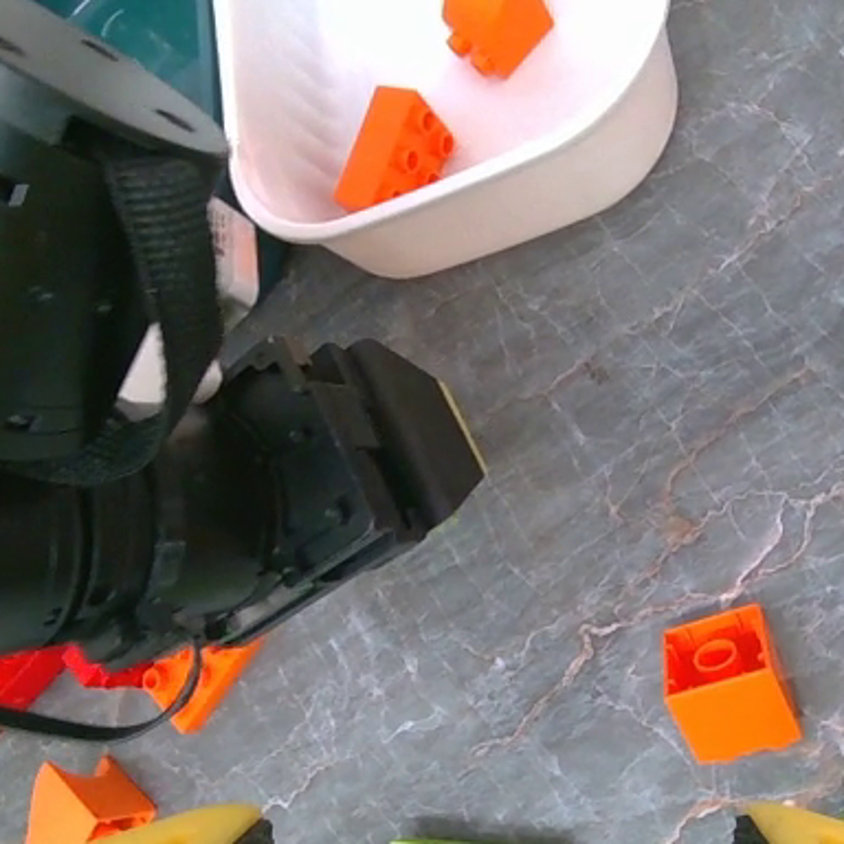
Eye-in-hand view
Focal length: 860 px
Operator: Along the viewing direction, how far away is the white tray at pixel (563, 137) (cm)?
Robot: I'd estimate 25.1 cm.
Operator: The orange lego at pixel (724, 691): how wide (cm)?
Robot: Looks like 3.3 cm.
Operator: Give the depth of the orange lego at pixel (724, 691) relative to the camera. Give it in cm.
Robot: 24.3 cm from the camera.
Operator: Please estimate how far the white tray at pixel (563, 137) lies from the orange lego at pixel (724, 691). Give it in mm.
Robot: Close to 167 mm.
